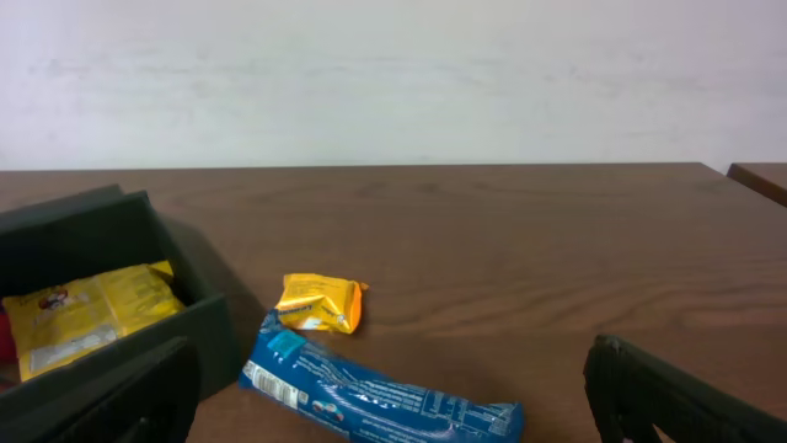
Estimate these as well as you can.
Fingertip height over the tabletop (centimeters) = 16.4
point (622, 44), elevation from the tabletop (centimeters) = 16.9
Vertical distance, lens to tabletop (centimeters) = 24.2
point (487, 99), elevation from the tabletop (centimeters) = 9.5
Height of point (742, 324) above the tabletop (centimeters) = 0.0
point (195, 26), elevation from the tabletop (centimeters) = 19.2
